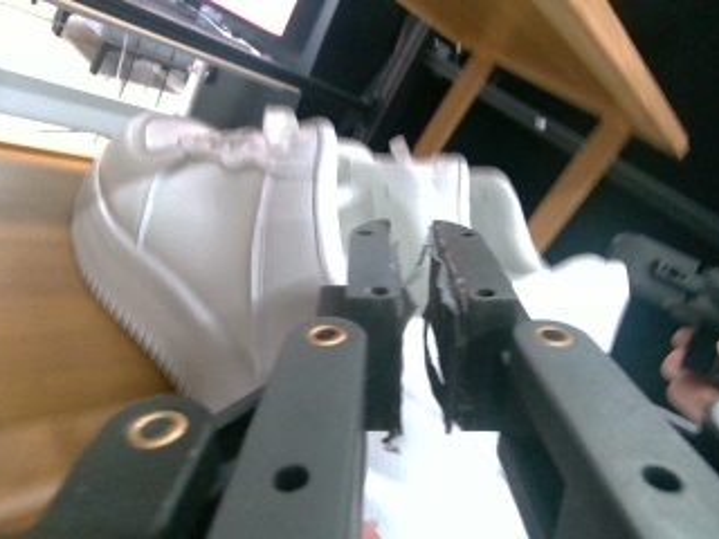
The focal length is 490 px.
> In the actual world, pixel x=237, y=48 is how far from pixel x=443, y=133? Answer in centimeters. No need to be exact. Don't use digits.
Ninety-eight centimetres.
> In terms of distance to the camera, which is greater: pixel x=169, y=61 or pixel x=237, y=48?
Pixel x=169, y=61.
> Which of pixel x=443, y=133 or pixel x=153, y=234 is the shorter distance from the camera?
Pixel x=153, y=234.
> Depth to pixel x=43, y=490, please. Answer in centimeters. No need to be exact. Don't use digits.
Fourteen centimetres.
